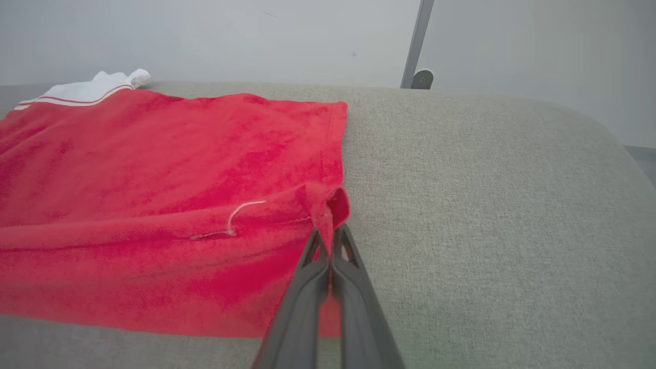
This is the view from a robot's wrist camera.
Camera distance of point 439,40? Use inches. 19.5 inches
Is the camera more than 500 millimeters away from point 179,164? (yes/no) no
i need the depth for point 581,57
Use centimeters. 47.9 centimeters
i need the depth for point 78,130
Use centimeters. 25.9 centimeters
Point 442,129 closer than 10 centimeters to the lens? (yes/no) no
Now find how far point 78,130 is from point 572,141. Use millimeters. 538 millimeters
